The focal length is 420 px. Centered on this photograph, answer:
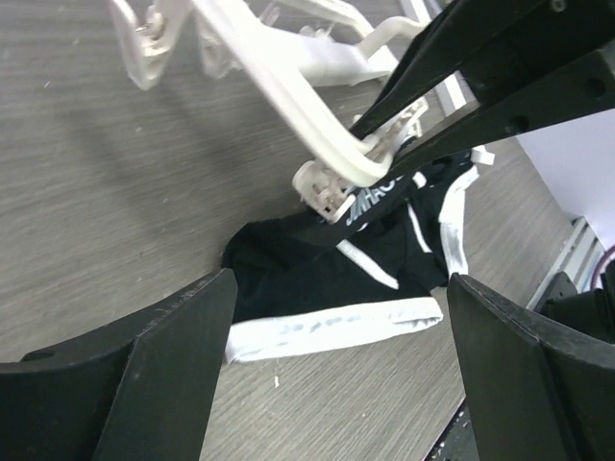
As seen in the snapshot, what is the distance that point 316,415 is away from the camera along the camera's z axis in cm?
26.8

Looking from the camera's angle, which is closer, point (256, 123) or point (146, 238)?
point (146, 238)

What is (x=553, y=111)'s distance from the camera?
0.152m

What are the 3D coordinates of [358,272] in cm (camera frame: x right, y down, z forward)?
(4.2, 3.4, 33.3)

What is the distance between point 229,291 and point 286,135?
0.238 meters

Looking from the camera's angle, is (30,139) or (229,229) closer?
(30,139)

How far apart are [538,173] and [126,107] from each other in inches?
24.19

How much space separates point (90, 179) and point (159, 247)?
0.055 metres

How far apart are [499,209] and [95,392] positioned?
53.3 cm

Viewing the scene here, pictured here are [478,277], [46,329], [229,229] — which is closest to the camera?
[46,329]

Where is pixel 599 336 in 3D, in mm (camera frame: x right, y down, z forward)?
(303, 111, 402)

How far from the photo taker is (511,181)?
57.8 centimetres

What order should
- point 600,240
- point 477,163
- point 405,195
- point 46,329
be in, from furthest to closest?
point 600,240 > point 477,163 > point 405,195 > point 46,329

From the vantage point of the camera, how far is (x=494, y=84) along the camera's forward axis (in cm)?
19.4

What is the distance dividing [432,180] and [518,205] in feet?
0.684

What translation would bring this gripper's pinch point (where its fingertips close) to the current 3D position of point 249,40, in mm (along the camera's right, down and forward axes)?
(-32, -87, 2)

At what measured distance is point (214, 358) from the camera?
0.425 ft

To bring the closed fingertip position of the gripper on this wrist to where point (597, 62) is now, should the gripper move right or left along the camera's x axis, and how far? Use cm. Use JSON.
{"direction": "right", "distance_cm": 8.6}

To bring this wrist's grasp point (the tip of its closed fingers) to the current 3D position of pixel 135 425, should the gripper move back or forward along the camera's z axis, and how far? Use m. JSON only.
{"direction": "back", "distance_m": 0.066}

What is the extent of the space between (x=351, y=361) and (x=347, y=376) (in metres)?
0.011

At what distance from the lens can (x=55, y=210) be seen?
237mm

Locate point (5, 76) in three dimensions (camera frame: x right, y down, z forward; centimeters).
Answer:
(-17.2, -8.8, 25.3)

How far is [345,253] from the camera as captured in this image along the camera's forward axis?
0.331m

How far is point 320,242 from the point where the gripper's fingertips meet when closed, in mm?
136

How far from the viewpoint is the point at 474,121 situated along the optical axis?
0.173 meters

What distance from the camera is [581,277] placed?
57.5 cm

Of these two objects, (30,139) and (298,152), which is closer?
(30,139)
